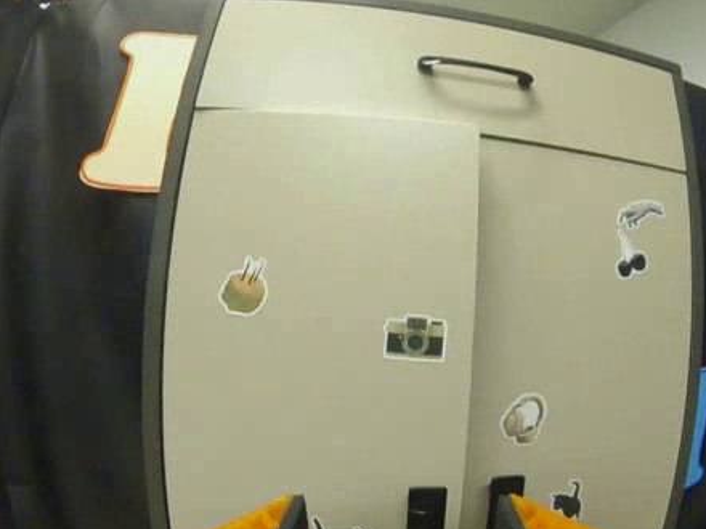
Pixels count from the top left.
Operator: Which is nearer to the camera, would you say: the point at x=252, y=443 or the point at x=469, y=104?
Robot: point at x=252, y=443
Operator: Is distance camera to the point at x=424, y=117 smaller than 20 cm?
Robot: no
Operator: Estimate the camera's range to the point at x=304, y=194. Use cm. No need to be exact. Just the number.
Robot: 38
